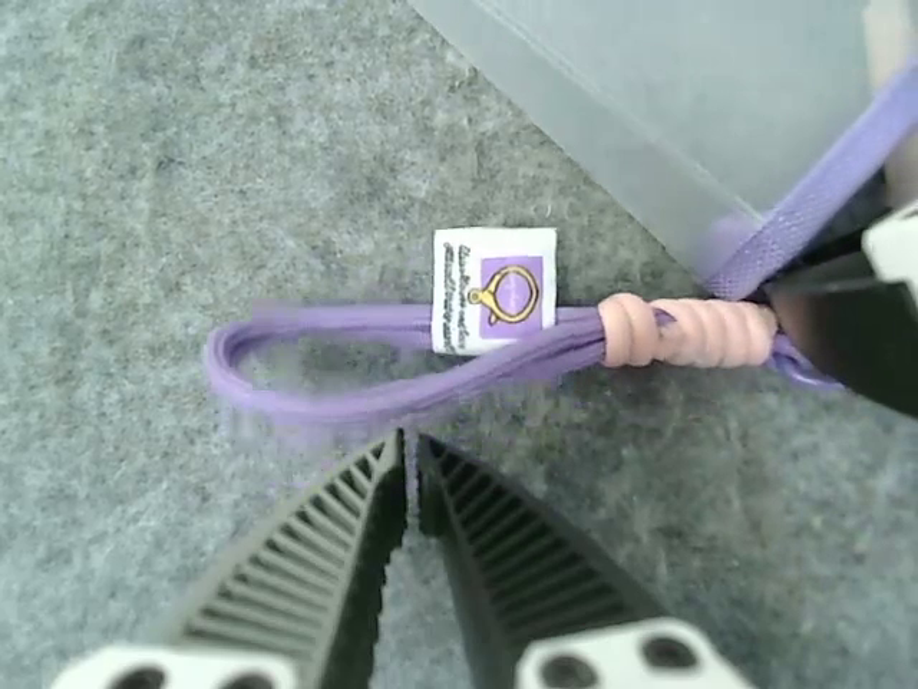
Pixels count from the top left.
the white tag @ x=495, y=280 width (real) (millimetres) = 29
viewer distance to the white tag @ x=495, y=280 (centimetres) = 15
